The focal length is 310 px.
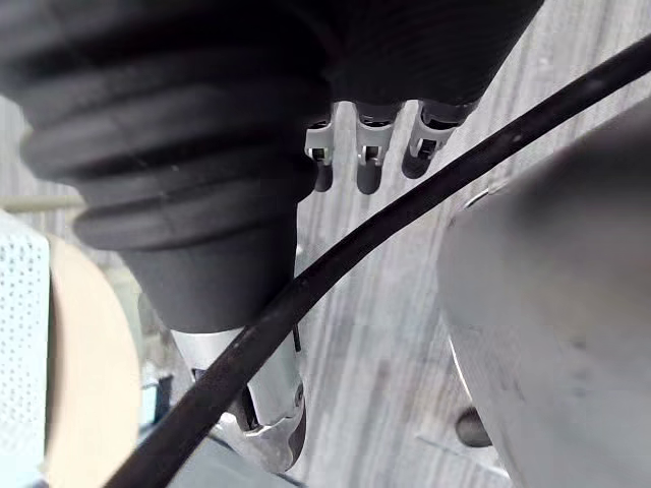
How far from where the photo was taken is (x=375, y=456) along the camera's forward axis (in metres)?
0.662

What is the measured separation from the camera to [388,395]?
0.643 metres

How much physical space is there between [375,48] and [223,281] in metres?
0.056

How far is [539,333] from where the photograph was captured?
10.3 centimetres

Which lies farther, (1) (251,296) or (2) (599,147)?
(2) (599,147)

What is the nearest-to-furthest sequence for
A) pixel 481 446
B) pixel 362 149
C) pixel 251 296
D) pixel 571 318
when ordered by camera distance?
pixel 251 296 < pixel 571 318 < pixel 362 149 < pixel 481 446

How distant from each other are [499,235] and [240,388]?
129 mm

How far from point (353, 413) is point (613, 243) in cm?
68.7

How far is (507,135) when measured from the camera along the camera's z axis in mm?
82

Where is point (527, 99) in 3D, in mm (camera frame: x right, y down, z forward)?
(355, -265, 517)

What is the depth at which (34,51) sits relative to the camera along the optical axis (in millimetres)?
37

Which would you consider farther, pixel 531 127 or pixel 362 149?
pixel 362 149

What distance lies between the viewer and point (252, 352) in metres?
0.064

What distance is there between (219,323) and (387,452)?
73.5 centimetres

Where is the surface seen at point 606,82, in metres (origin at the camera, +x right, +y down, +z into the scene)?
(0.076, -0.046, 0.079)

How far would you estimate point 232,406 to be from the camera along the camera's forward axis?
7.0 centimetres

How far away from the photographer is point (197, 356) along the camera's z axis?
67mm

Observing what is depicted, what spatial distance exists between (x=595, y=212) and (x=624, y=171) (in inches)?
0.56

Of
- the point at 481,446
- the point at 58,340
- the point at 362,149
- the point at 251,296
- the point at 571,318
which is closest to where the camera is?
the point at 251,296

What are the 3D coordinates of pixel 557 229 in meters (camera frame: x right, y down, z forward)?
(0.084, -0.009, 0.107)

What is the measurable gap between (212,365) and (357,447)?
0.746 m

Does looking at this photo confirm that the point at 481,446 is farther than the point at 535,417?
Yes

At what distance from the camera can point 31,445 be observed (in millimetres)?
381
